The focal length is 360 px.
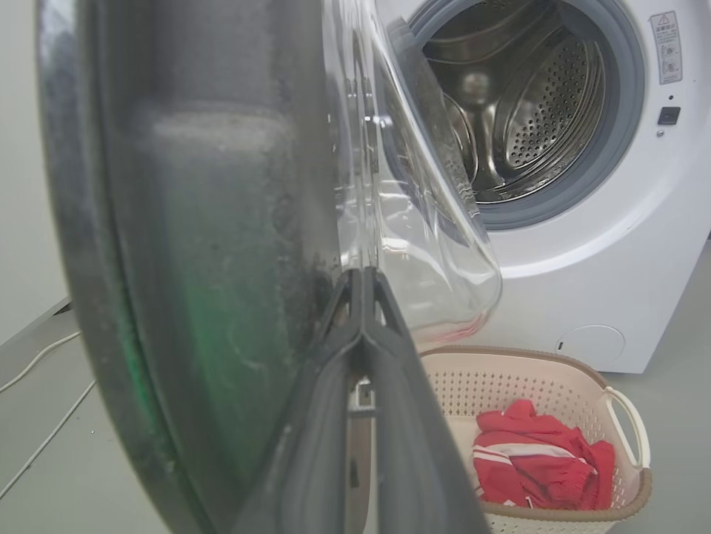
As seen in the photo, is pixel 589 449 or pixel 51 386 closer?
pixel 589 449

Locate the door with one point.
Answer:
(195, 223)

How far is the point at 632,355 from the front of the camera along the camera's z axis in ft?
2.065

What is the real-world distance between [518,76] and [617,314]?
21.31 inches

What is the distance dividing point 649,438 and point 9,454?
1146 millimetres

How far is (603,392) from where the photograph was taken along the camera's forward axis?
0.493m

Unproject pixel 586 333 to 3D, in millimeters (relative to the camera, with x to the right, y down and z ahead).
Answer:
(409, 118, 621)

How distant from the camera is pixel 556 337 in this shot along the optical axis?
63.7 cm

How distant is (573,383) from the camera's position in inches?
21.30

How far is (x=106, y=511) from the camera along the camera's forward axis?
1.886 feet

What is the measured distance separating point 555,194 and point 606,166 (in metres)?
0.075

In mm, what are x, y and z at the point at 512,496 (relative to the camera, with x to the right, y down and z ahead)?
(194, 284, 440)

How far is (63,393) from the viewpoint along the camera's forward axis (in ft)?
2.616

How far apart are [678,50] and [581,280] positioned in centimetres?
33.3

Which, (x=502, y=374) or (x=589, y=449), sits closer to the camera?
(x=589, y=449)

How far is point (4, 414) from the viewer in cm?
75.9

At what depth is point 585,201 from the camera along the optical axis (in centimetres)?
51.8

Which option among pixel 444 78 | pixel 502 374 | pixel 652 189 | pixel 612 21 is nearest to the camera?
pixel 612 21
